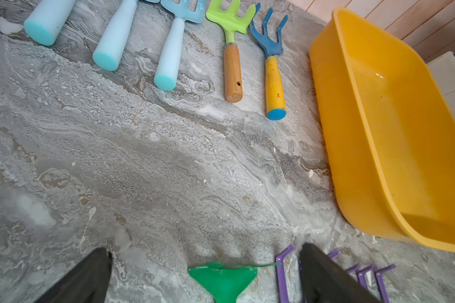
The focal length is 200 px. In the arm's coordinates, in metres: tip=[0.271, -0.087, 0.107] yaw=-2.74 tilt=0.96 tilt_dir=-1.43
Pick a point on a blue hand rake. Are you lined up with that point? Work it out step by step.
Blue hand rake: at (107, 54)
Where the gripper would land if lowered vertically: (166, 247)
Offset right in the picture: about -0.079 m
Offset up in the picture: about 0.168 m
Picture right, in the arm's axes = (cos(yaw), sin(yaw)) = (cos(-2.74), sin(-2.74)) = (-0.920, -0.391)
Picture up, in the arm's axes = (-sin(yaw), cos(yaw)) = (0.391, -0.920)
Move = offset right * picture right + offset up * picture up = -0.079 * (-0.920, -0.391) + 0.168 * (0.391, -0.920) = (0.138, -0.124) m
Goal = tip + move = (0.271, -0.087) + (0.138, -0.124) = (0.409, -0.211) m
Distance to move = sqrt(0.138^2 + (-0.124)^2) = 0.186 m
Lined up (within 0.02 m)? 0.186 >= 0.02, so no
